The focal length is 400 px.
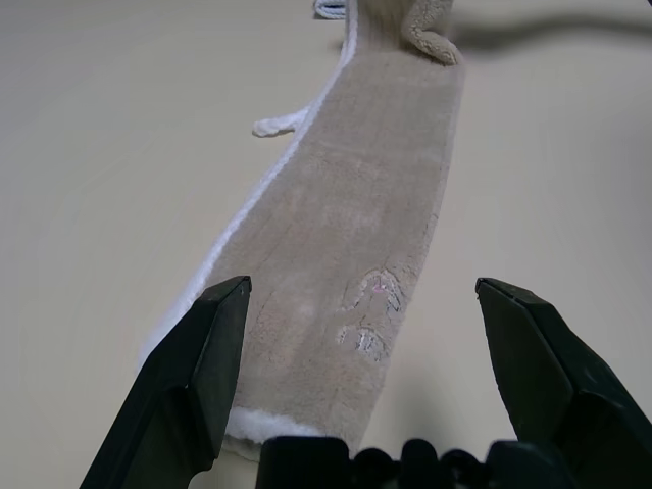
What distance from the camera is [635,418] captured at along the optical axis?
0.219 ft

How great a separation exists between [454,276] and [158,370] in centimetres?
17.3

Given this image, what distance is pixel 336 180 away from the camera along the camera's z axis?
0.773 feet

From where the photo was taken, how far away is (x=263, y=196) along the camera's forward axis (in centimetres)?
22.7

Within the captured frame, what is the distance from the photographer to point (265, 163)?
0.260 m

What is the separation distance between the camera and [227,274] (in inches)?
7.73

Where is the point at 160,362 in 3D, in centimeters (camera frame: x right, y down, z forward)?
(-3.1, 2.3, 7.5)

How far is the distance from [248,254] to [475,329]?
0.118 metres

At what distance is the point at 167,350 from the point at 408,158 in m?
0.210

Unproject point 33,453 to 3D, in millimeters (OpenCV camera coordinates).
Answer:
(-128, 92, 172)

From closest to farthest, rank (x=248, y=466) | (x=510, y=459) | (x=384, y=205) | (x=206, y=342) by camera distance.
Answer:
(x=510, y=459) < (x=206, y=342) < (x=248, y=466) < (x=384, y=205)

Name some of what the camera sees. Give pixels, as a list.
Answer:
- faint logo (370, 289)

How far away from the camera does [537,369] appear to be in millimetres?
85

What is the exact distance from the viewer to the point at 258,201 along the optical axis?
0.739ft

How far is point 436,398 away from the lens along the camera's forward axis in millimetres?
171

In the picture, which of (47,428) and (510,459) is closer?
(510,459)

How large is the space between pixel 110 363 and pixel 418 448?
0.591ft

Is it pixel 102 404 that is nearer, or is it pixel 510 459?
pixel 510 459
